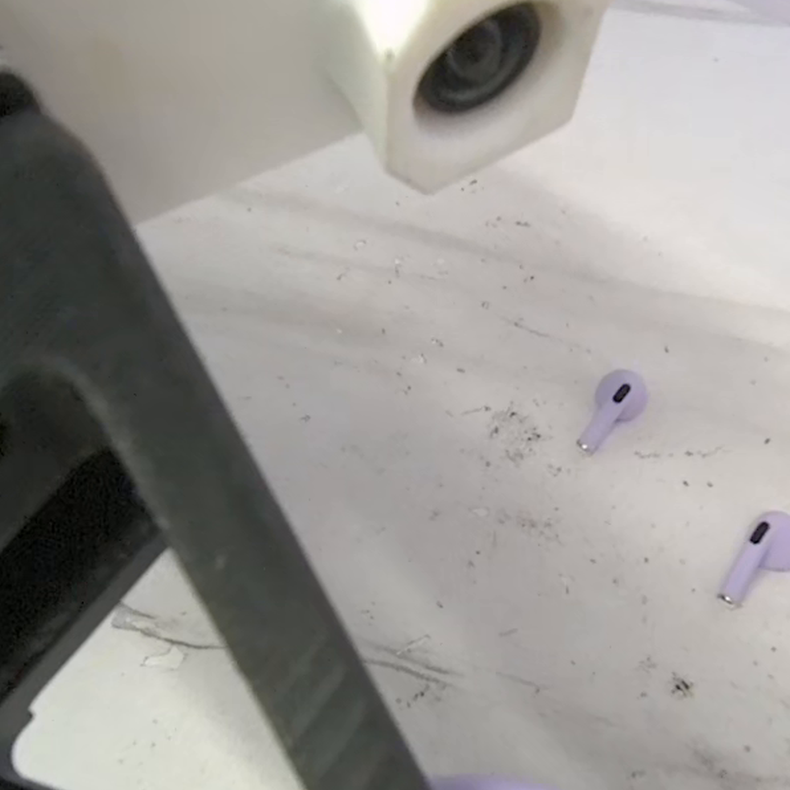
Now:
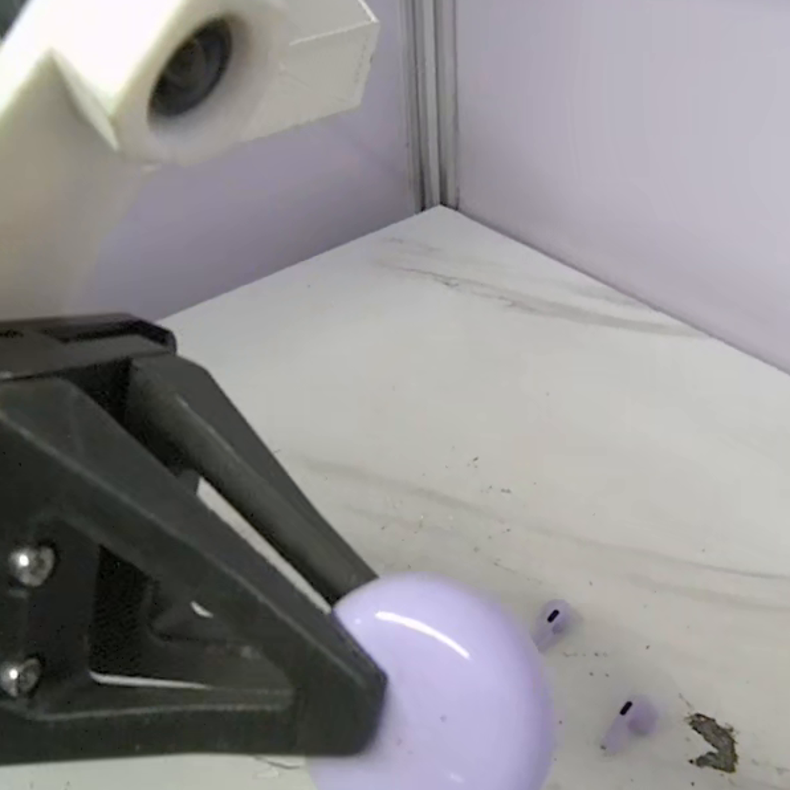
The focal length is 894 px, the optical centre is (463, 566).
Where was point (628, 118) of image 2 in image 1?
out of view
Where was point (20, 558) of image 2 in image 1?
moved
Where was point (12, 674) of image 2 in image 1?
moved
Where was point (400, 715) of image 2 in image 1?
moved
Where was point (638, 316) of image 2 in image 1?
out of view
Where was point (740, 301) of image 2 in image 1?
out of view
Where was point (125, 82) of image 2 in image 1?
moved
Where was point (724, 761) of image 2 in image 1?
out of view
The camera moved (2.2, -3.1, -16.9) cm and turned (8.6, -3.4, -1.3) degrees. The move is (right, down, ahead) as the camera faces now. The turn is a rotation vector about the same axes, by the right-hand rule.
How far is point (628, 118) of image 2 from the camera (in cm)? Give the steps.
In image 1: out of view, so can't triangulate
Depth ≈ 67.4 cm
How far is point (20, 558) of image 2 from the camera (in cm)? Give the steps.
In image 1: it moved, so can't triangulate
Depth ≈ 15.0 cm
